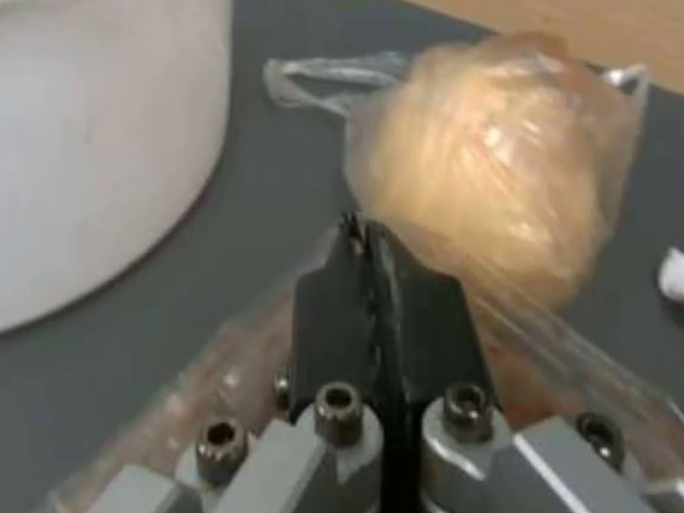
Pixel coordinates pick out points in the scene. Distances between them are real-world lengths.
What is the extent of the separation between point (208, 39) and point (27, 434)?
0.380 ft

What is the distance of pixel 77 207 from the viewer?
0.604 ft

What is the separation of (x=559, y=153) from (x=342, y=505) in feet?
0.391

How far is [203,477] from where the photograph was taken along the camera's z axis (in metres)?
0.089

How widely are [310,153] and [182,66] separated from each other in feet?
0.244

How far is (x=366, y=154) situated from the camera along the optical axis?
0.675 ft

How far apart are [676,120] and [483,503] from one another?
0.243 metres

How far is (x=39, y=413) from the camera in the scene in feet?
0.578

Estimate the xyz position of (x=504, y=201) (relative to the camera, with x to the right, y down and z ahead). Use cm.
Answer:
(4.7, -1.2, 17.2)

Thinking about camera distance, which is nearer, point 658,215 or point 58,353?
point 58,353

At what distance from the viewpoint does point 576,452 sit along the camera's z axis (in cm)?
7.7

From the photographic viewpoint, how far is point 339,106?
27.5 cm

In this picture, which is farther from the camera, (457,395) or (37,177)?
(37,177)

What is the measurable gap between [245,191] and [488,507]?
175 mm

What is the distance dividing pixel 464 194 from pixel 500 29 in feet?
0.619

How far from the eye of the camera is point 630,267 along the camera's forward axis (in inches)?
8.49

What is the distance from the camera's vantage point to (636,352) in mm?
192

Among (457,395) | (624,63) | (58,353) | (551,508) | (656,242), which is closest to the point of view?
(551,508)

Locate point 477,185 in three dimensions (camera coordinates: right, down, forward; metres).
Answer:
(0.040, -0.016, 0.174)

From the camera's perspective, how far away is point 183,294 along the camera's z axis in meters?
0.205

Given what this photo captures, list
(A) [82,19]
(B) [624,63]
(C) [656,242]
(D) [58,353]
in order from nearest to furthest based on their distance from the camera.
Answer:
(A) [82,19], (D) [58,353], (C) [656,242], (B) [624,63]

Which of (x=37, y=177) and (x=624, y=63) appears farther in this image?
(x=624, y=63)

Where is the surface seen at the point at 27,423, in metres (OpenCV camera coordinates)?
(-0.097, 0.038, 0.174)
